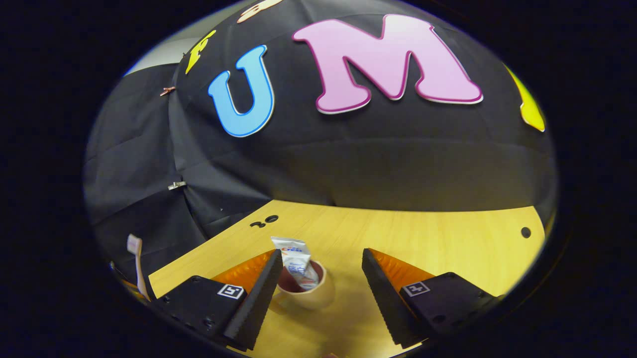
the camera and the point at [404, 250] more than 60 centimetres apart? no
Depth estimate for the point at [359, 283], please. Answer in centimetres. 24.0
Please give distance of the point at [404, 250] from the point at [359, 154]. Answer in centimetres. 27.2
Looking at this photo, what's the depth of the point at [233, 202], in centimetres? 70.1
